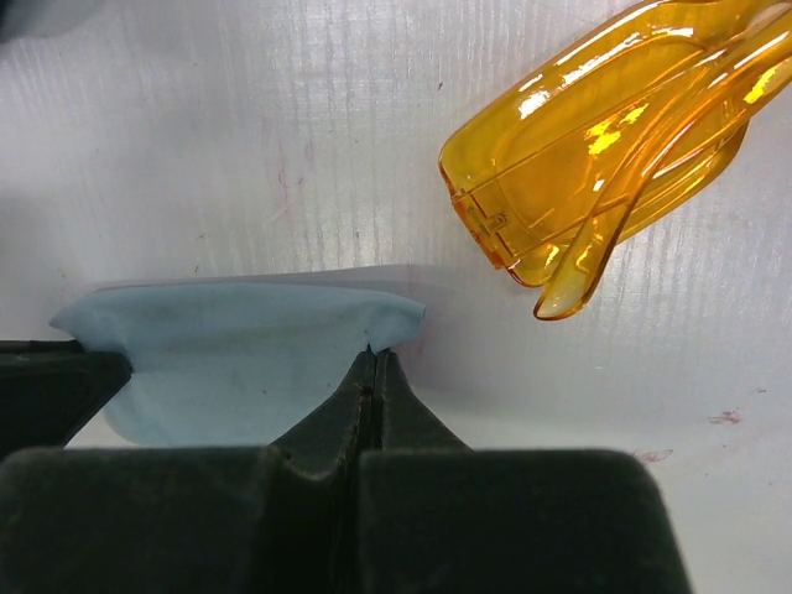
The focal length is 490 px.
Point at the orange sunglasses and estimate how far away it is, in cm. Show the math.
Location: (594, 149)
Opposite edges: (570, 47), (694, 195)
Apparent size = sqrt((694 - 570)^2 + (195 - 47)^2) = 193 px
Actual size: about 4.3 cm
Depth = focal length * actual size / apparent size = 490 * 4.3 / 193 = 10.9 cm
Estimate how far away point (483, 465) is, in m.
0.03
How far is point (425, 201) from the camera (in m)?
0.13
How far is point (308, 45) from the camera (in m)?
0.12
